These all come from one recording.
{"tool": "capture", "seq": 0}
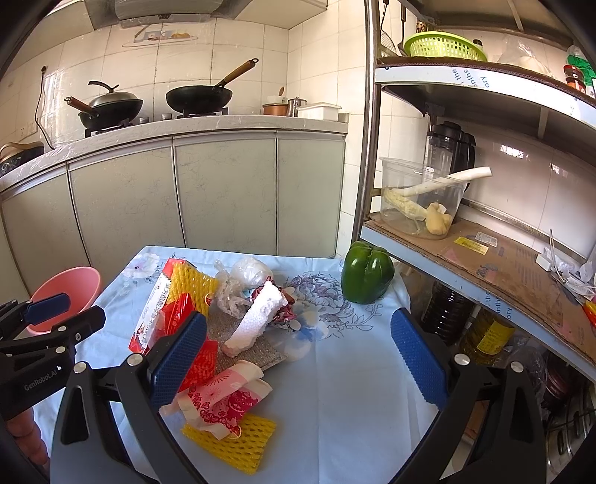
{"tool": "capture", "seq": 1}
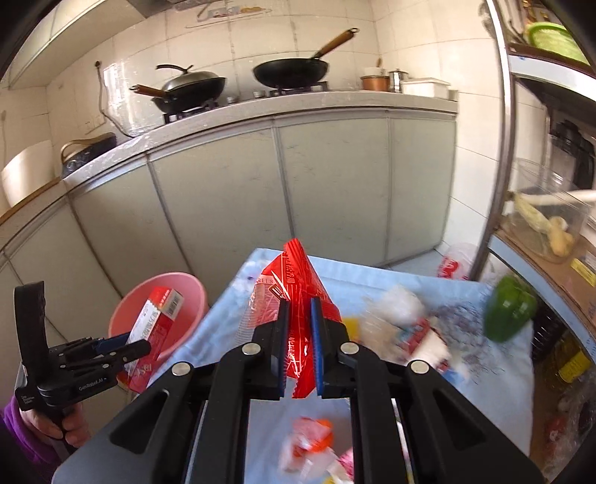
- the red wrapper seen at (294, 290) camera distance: 124 mm
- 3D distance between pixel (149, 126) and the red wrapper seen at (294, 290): 1296 mm
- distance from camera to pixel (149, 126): 909 mm
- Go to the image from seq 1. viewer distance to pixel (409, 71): 808 mm
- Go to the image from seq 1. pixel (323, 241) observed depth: 852 mm
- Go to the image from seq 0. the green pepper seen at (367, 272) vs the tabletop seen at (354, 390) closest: the tabletop
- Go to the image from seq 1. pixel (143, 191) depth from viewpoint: 582 mm
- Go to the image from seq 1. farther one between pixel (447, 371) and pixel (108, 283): pixel (108, 283)
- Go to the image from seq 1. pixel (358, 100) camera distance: 592 mm
